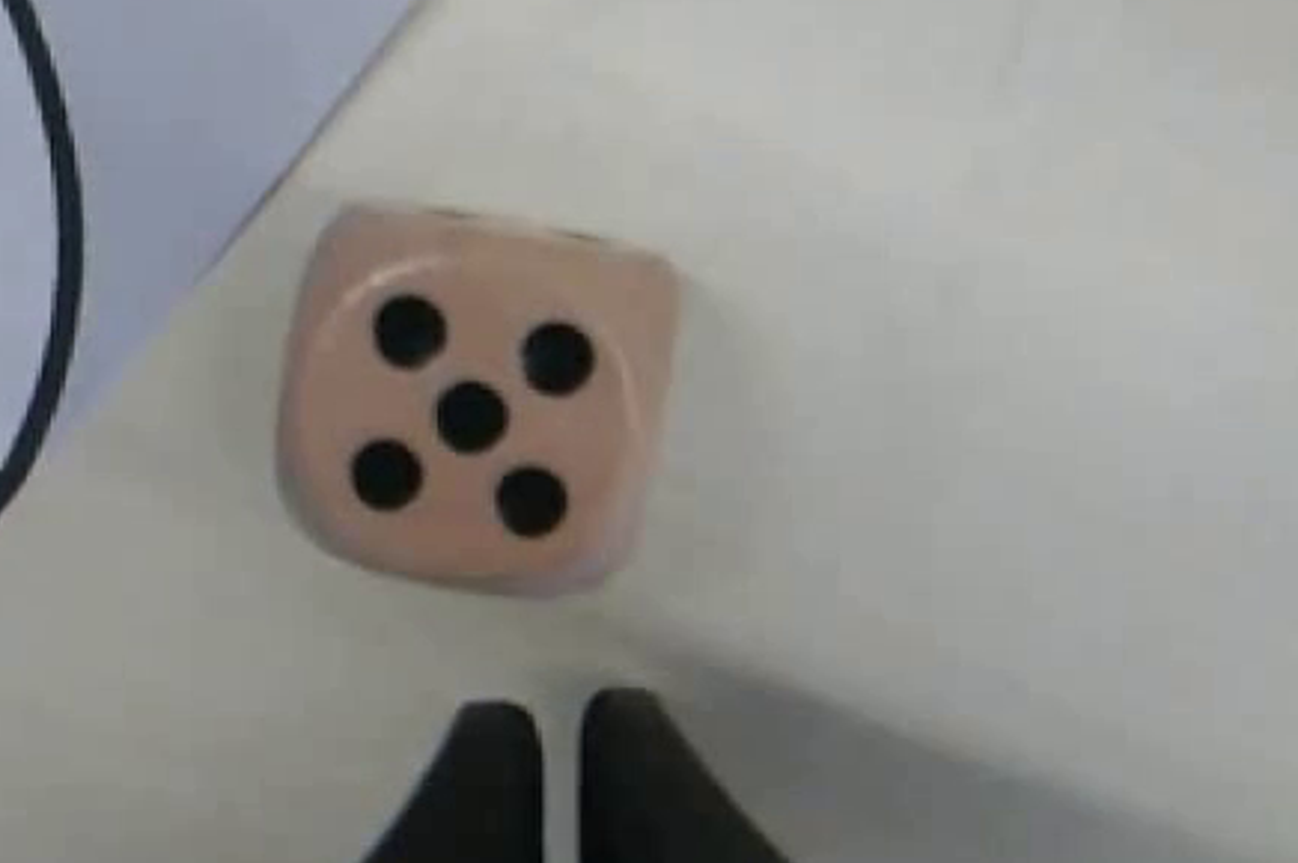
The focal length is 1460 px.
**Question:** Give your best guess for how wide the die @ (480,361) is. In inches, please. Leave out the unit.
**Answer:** 1.1

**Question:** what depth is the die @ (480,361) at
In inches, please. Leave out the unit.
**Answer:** 4.4

